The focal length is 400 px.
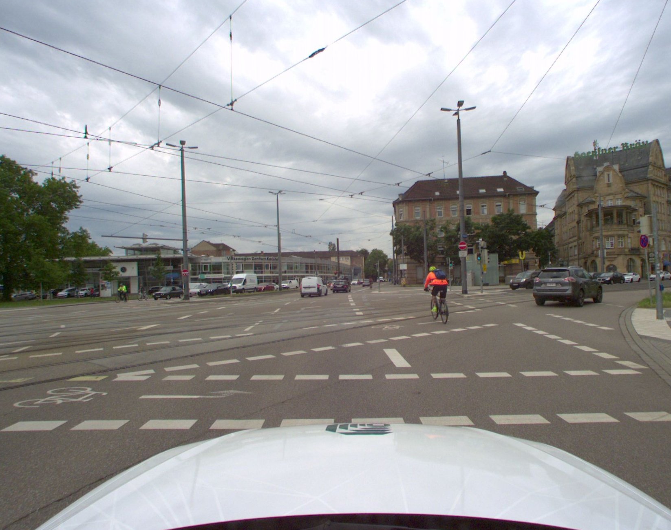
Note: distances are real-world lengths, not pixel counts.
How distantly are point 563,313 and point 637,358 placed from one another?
304 inches

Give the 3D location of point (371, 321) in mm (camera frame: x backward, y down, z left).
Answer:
(-12256, 1757, -1191)

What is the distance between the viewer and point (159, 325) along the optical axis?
13929 millimetres

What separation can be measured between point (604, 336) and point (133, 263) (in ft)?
276

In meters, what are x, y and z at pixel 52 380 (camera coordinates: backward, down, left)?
(-6.03, 1.70, 4.16)

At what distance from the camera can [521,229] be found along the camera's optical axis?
206ft

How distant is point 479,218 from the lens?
69789 mm

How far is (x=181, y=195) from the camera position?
35848mm

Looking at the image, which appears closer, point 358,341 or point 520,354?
point 520,354

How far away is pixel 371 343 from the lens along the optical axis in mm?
8536

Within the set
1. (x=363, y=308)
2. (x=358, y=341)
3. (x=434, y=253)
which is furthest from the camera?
(x=434, y=253)

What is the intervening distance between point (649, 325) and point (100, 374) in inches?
494

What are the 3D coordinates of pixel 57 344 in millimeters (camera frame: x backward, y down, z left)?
(-9989, 1931, 6762)

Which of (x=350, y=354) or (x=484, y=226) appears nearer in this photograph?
(x=350, y=354)

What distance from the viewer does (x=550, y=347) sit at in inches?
304

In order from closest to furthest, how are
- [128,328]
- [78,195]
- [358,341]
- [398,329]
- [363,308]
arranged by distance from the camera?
[358,341] < [398,329] < [128,328] < [363,308] < [78,195]

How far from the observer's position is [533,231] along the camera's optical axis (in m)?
62.1

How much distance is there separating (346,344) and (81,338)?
7.65 m

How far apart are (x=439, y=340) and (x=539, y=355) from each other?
2304 millimetres

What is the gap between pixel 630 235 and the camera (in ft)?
215

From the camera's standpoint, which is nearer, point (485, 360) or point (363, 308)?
point (485, 360)

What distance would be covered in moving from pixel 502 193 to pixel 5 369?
72697 millimetres

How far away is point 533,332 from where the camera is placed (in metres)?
9.57
